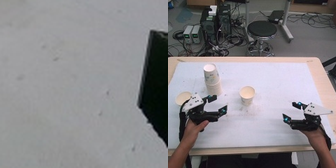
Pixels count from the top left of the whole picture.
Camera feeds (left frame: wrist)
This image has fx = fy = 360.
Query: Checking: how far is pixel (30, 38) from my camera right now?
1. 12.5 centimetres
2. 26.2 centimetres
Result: 2.
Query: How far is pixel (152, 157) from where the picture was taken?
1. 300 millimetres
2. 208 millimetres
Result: 2.
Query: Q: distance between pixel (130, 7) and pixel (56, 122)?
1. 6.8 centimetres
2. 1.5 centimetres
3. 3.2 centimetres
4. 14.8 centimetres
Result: 4.
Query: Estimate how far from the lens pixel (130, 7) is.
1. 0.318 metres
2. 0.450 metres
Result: 1.
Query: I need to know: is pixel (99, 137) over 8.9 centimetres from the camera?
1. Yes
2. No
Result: 1.
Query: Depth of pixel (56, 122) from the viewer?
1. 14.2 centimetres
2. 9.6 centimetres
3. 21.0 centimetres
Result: 3.
